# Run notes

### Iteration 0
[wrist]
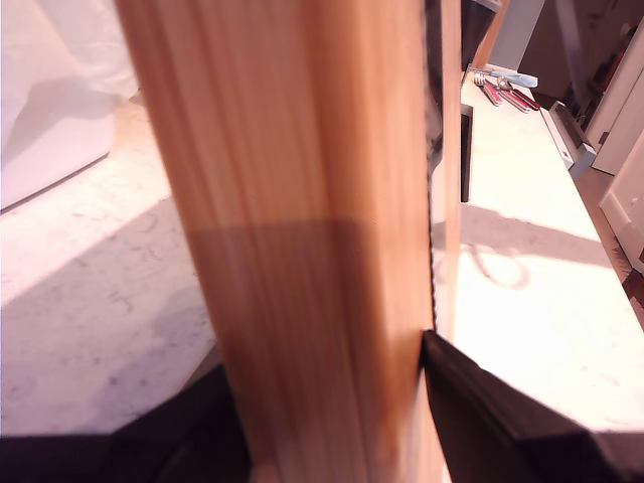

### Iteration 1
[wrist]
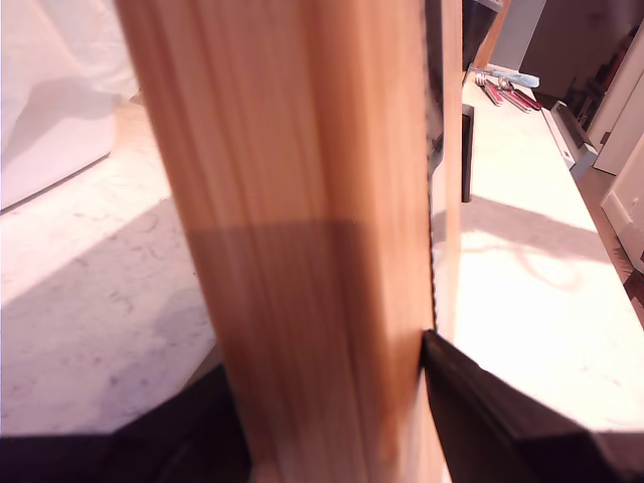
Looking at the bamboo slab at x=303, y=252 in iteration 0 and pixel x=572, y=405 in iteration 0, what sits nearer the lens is the bamboo slab at x=303, y=252 in iteration 0.
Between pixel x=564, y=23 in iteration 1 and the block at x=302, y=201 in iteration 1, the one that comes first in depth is the block at x=302, y=201 in iteration 1.
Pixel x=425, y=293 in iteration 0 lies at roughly 12.6 cm from the camera.
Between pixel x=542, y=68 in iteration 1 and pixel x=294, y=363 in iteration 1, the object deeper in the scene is pixel x=542, y=68 in iteration 1.
